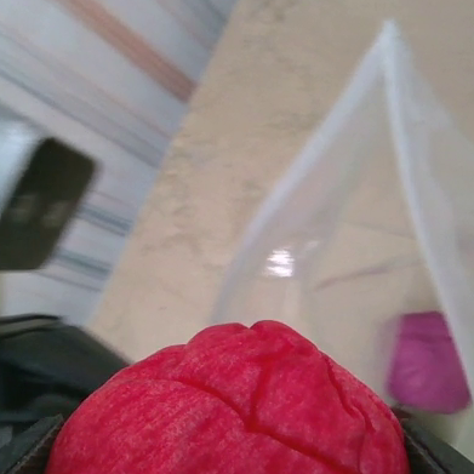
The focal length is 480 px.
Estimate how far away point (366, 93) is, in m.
0.475
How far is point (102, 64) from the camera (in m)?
0.615
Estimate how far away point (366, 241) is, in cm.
43.7
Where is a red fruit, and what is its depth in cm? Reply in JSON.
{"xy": [224, 462], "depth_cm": 8.0}
